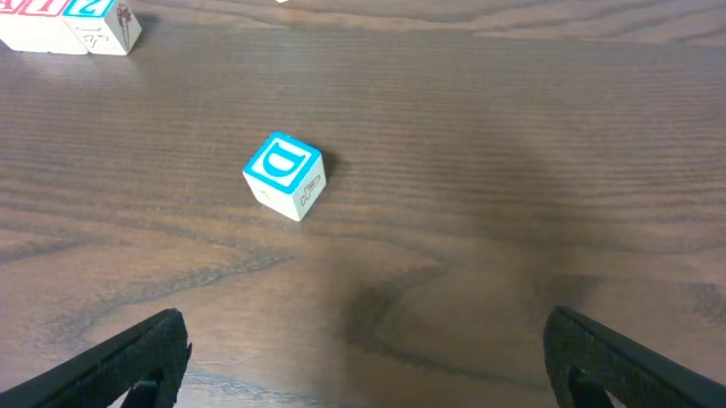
Q1. How far does the camera sit from the block at pixel 284,173?
[a] 0.18 meters
[b] 0.08 meters
A1. a

Q2. Determine whether the gripper is lined up with the block at pixel 284,173 to a tolerance of 0.02 meters.
[a] Yes
[b] No
A2. b

Q3. lateral delta fingertips to the cube at pixel 36,32
[a] left: 0.22 meters
[b] right: 0.22 meters
A3. a

Q4. How far forward is the cube at pixel 36,32, measured from the fingertips along where the gripper points?
[a] 0.12 meters
[b] 0.20 meters
A4. b

Q5. Find the gripper-frame vertical offset from the pointing axis to the cube at pixel 36,32.
[a] down: 0.07 meters
[b] up: 0.07 meters
A5. b

